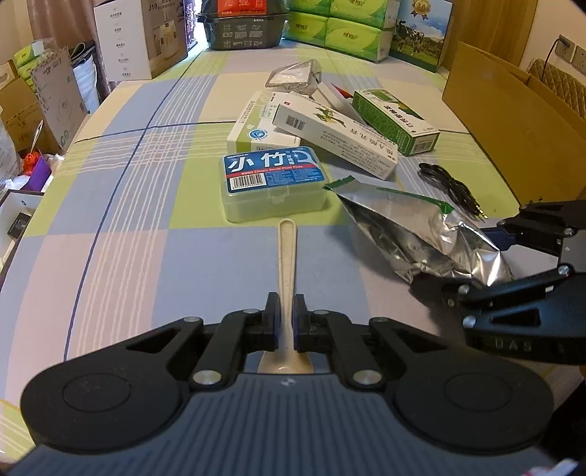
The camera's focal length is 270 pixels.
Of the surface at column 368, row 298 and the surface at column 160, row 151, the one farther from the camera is the surface at column 160, row 151.
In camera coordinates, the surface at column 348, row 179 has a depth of 18.1 centimetres.
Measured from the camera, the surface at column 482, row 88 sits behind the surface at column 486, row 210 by 4.8 centimetres.
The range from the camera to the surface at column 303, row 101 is 24.7 centimetres.
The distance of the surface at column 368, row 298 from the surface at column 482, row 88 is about 37.3 centimetres.
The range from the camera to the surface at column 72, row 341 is 14.4 centimetres.
